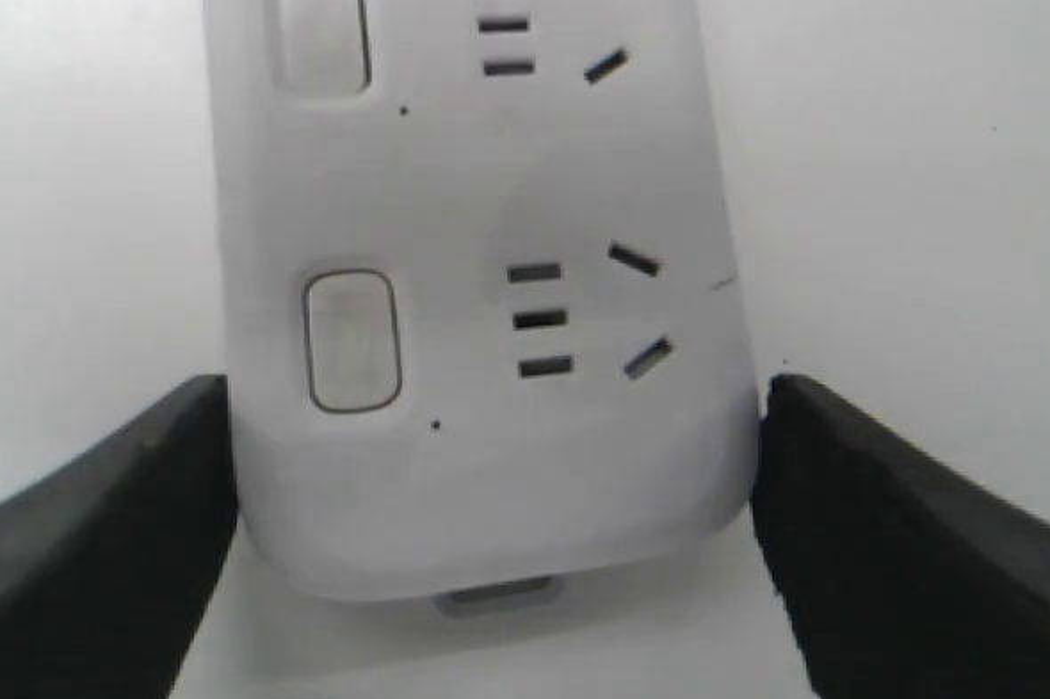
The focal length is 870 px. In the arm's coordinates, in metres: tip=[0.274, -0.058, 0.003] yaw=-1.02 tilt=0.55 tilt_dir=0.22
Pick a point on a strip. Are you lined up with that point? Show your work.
Strip: at (465, 175)
Where the gripper would land: (507, 474)
Offset right in the image ≈ -0.008 m
Offset up in the image ≈ 0.040 m
Image right, in the arm's axes = (cos(yaw), sin(yaw)) = (cos(-1.02), sin(-1.02)) = (0.523, -0.852)
Image up, in the arm's axes = (-sin(yaw), cos(yaw)) = (0.852, 0.523)
Move = offset right · image right + offset up · image up = -0.008 · (0.523, -0.852) + 0.040 · (0.852, 0.523) = (0.030, 0.028) m
New position = tip + move = (0.274, -0.058) + (0.030, 0.028) = (0.304, -0.030) m
Distance to move = √(0.030² + 0.028²) = 0.041 m
Lined up (within 0.02 m)? 0.041 ≥ 0.02, so no
